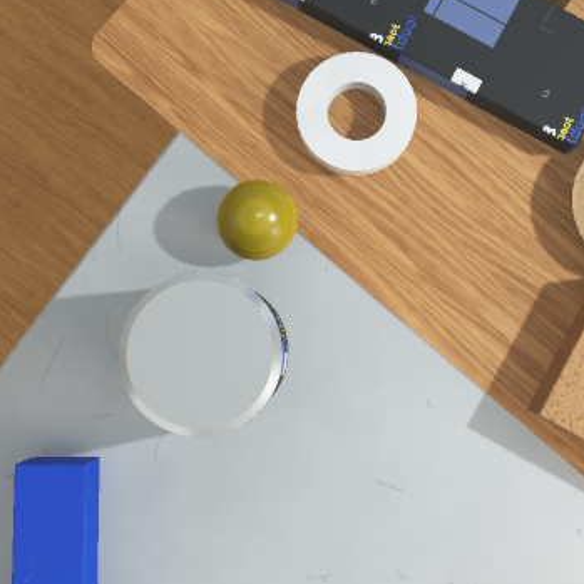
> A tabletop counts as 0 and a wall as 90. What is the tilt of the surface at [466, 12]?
0 degrees
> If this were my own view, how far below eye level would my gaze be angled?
87 degrees
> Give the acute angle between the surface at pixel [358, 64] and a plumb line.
90 degrees
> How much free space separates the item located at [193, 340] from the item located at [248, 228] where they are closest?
0.013m
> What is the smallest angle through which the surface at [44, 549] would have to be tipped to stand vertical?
90 degrees
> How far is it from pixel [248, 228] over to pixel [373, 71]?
0.111m
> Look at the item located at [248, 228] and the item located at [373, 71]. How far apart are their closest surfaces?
0.025m
